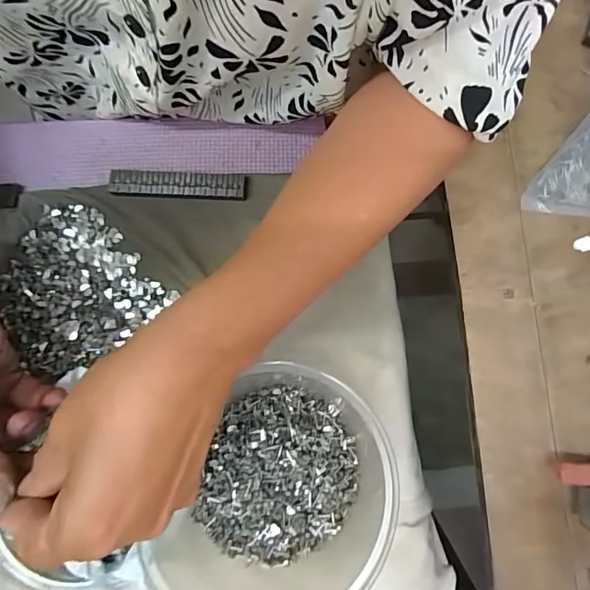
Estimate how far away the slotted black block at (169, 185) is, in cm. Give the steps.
Opposite edges: (108, 182), (247, 187)
True span ≈ 10.5 cm
Apparent span = √((247 − 108)² + (187 − 182)²) = 139 px
Focal length ≈ 430 px
Depth = focal length × true span ÷ apparent span = 430 × 10.5 ÷ 139 = 32.5 cm
